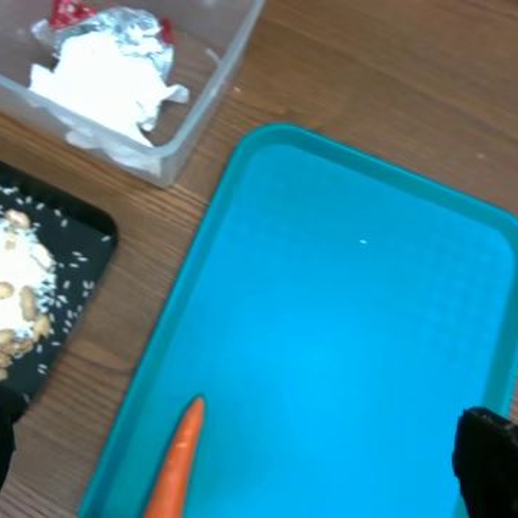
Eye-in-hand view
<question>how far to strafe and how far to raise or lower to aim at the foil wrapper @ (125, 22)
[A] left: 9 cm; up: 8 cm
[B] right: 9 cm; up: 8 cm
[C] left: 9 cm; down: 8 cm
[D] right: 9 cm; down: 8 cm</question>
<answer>A</answer>
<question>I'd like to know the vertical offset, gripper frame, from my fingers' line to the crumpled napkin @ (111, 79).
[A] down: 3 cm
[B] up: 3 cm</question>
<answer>B</answer>
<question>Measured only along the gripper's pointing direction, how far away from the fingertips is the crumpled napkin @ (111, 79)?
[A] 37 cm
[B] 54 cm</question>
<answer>A</answer>
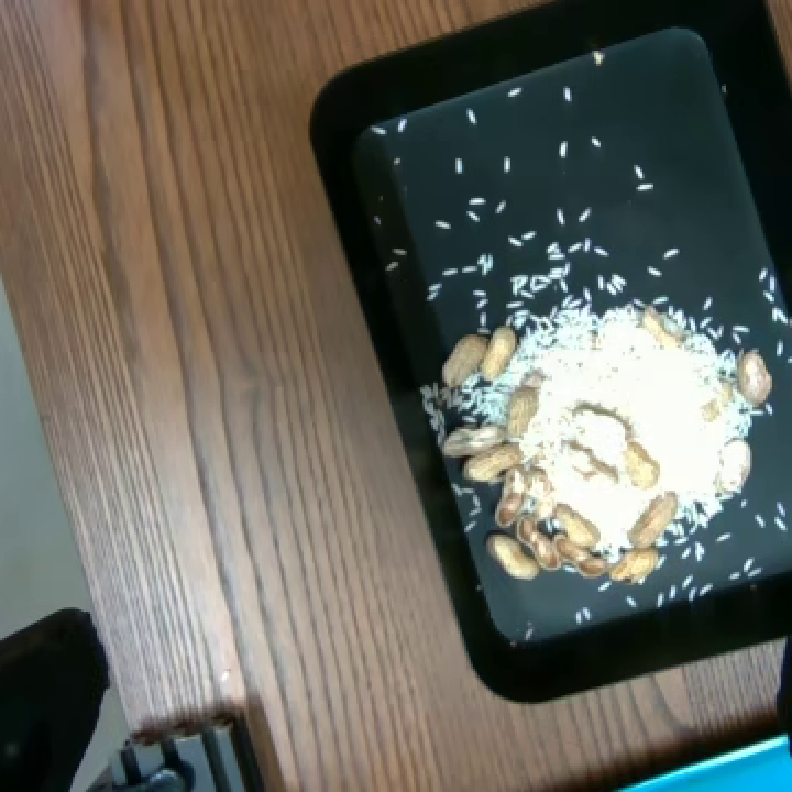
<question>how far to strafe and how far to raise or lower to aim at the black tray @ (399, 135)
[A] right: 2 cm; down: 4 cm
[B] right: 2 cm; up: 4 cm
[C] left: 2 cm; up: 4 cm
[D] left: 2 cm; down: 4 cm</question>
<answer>C</answer>
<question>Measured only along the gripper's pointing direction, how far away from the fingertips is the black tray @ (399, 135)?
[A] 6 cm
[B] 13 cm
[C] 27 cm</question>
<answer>C</answer>
